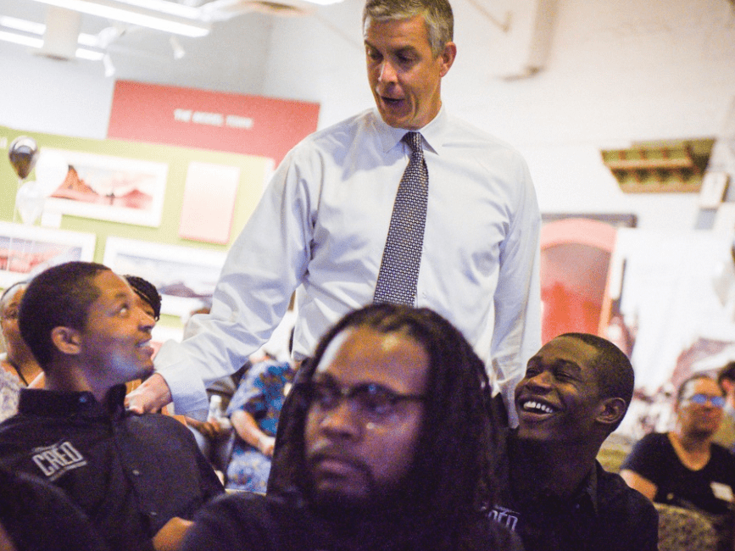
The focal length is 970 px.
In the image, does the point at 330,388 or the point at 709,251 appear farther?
the point at 709,251

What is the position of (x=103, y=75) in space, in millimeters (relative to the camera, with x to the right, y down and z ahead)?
(-3226, -2443, 11698)

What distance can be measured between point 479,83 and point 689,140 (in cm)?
237

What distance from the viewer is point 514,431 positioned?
2093 millimetres

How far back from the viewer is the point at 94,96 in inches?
460

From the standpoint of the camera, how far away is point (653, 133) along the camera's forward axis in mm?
6231

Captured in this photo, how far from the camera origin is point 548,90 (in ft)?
23.4

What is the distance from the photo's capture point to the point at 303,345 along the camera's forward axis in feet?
6.25

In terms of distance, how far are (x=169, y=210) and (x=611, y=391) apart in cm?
602

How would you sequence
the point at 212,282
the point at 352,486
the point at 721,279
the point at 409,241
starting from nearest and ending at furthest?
the point at 352,486, the point at 409,241, the point at 721,279, the point at 212,282

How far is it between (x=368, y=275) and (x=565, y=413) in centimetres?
53

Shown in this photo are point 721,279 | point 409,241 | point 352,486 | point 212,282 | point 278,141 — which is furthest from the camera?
point 278,141

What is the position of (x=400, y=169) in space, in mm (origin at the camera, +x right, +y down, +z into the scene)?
(68, -217, 1987)

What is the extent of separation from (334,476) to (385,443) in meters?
0.07

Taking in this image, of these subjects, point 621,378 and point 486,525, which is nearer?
point 486,525

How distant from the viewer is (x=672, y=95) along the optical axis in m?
6.09

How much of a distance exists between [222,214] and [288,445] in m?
6.59

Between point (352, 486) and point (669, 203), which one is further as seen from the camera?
point (669, 203)

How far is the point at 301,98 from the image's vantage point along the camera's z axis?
1093 centimetres

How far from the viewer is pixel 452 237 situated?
6.44ft

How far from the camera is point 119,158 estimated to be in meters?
7.74

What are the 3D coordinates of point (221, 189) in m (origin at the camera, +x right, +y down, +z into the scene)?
(-1.18, -0.69, 7.74)

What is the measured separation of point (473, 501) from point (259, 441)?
122 inches
